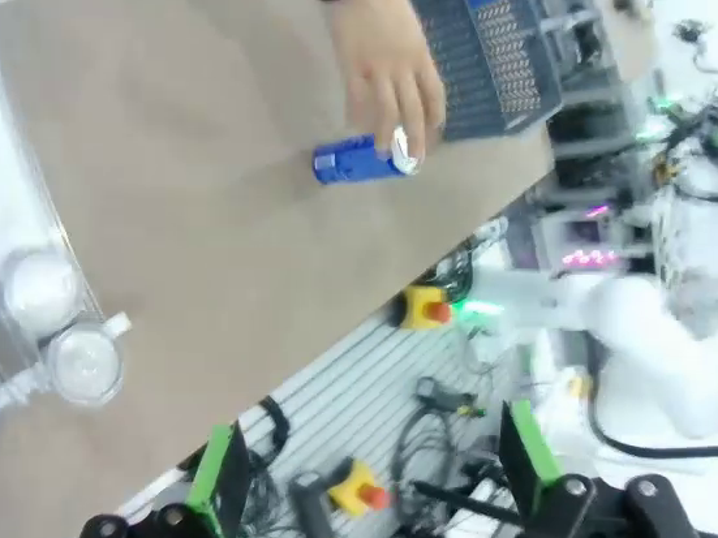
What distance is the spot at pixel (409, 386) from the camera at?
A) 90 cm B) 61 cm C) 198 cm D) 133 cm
A
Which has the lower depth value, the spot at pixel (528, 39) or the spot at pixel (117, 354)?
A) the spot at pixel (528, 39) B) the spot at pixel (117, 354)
B
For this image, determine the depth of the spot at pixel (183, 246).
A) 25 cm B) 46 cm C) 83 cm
B
